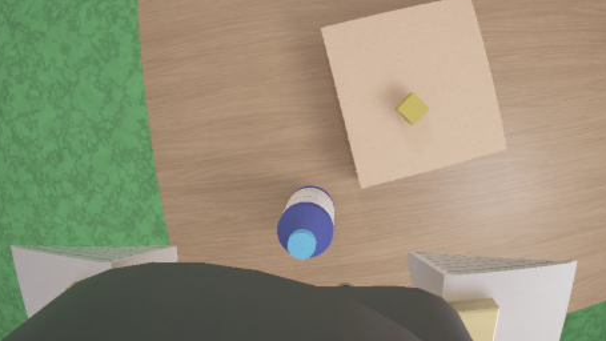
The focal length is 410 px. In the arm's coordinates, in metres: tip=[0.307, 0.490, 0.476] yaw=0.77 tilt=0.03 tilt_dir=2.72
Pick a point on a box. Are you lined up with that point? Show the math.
Box: pixel (426, 67)
Going straight down, the gripper lands at: (326, 139)
Error right in the image ≈ 0.129 m
Error up in the image ≈ 0.097 m
Image right, in the arm's axes = (cos(yaw), sin(yaw)) = (cos(0.77), sin(0.77)) = (0.718, 0.696)
Image up, in the arm's axes = (-sin(yaw), cos(yaw)) = (-0.696, 0.718)
Move = error right × image right + error up × image up = 0.129 × (0.718, 0.696) + 0.097 × (-0.696, 0.718) = (0.025, 0.159) m
New position = tip + move = (0.307, 0.490) + (0.025, 0.159) = (0.332, 0.649) m
Distance to move = √(0.025² + 0.159²) = 0.161 m
Lined up (within 0.02 m)? 0.161 ≥ 0.02, so no
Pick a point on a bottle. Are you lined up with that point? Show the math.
Bottle: pixel (306, 223)
Going straight down, the gripper lands at: (326, 139)
Error right in the image ≈ -0.019 m
Error up in the image ≈ -0.082 m
Image right, in the arm's axes = (cos(yaw), sin(yaw)) = (cos(0.77), sin(0.77)) = (0.718, 0.696)
Image up, in the arm's axes = (-sin(yaw), cos(yaw)) = (-0.696, 0.718)
Move = error right × image right + error up × image up = -0.019 × (0.718, 0.696) + (-0.082) × (-0.696, 0.718) = (0.043, -0.072) m
New position = tip + move = (0.307, 0.490) + (0.043, -0.072) = (0.350, 0.418) m
Distance to move = √(0.043² + (-0.072)²) = 0.084 m
Lined up (within 0.02 m)? 0.084 ≥ 0.02, so no
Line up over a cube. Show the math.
Cube: pixel (412, 108)
Going straight down, the gripper lands at: (326, 139)
Error right in the image ≈ 0.105 m
Error up in the image ≈ 0.045 m
Image right, in the arm's axes = (cos(yaw), sin(yaw)) = (cos(0.77), sin(0.77)) = (0.718, 0.696)
Image up, in the arm's axes = (-sin(yaw), cos(yaw)) = (-0.696, 0.718)
Move = error right × image right + error up × image up = 0.105 × (0.718, 0.696) + 0.045 × (-0.696, 0.718) = (0.044, 0.105) m
New position = tip + move = (0.307, 0.490) + (0.044, 0.105) = (0.351, 0.595) m
Distance to move = √(0.044² + 0.105²) = 0.114 m
Lined up before the move (within 0.02 m)? 0.114 ≥ 0.02, so no
